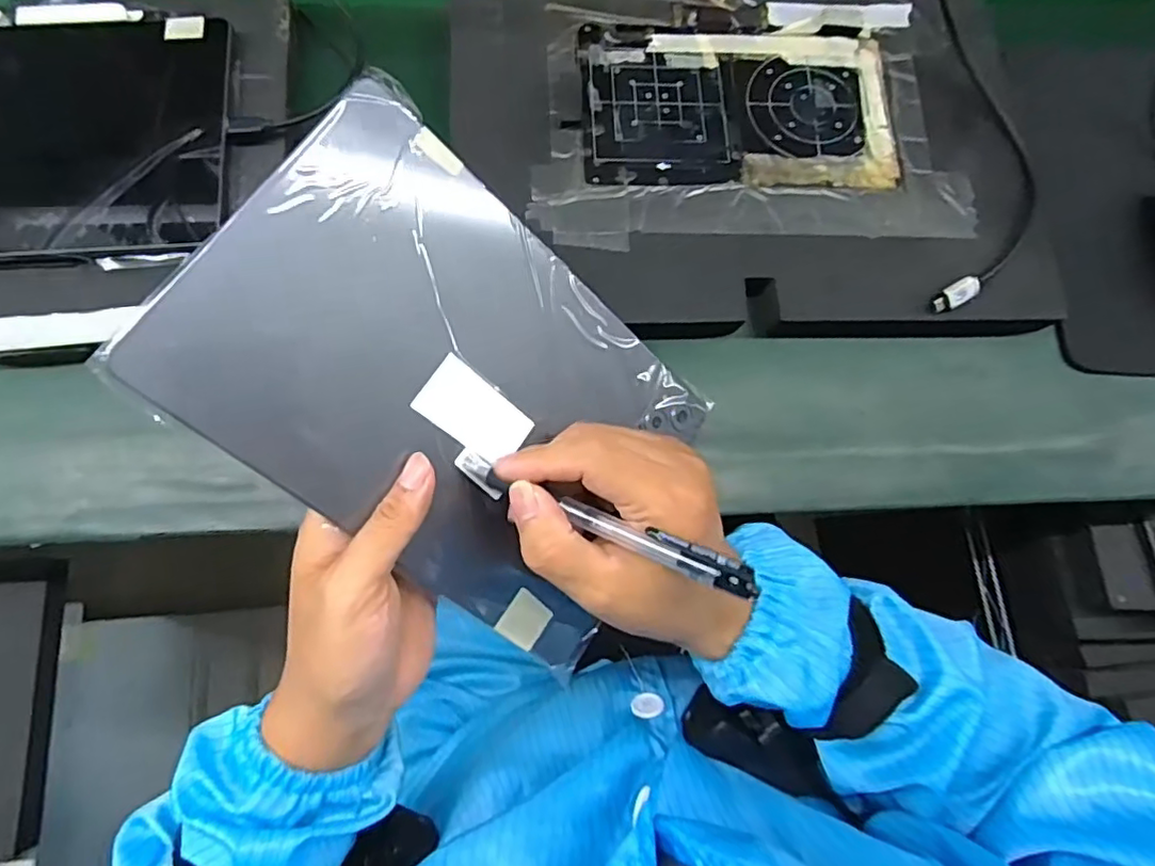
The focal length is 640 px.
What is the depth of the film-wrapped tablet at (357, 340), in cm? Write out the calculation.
Endpoints: (199, 248), (598, 624)
True span ≈ 26.4 cm
Span in pixels = √((598 - 199)² + (624 - 248)²) = 548 px
Distance from the camera = focal length × true span / span in pixels = 640 × 26.4 / 548 = 30.8 cm
